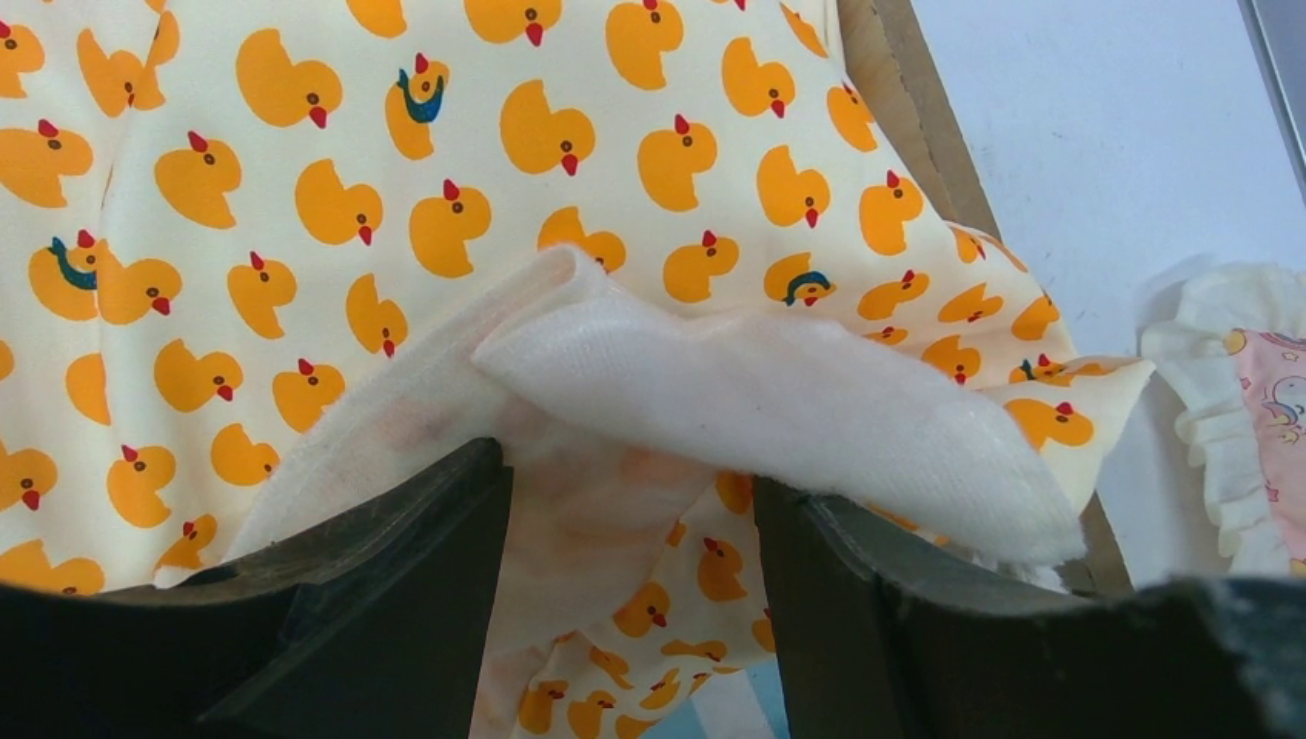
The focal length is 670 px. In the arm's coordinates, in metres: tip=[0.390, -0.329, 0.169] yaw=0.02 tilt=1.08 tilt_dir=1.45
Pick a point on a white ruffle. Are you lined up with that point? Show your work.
White ruffle: at (1249, 296)
Going straight down, the gripper lands at: (626, 453)
Offset right in the picture ≈ 0.373 m
Offset up in the picture ≈ 0.103 m
Picture right, in the arm's axes = (cos(yaw), sin(yaw)) = (cos(0.02), sin(0.02)) = (1.000, 0.020)
Picture up, in the arm's axes = (-sin(yaw), cos(yaw)) = (-0.020, 1.000)
Move = offset right × picture right + offset up × picture up = 0.373 × (1.000, 0.020) + 0.103 × (-0.020, 1.000) = (0.371, 0.110) m
Target = tip + move = (0.390, -0.329) + (0.371, 0.110) = (0.761, -0.219) m
Distance to move = √(0.371² + 0.110²) = 0.387 m
Lined up (within 0.02 m)? 0.387 ≥ 0.02, so no
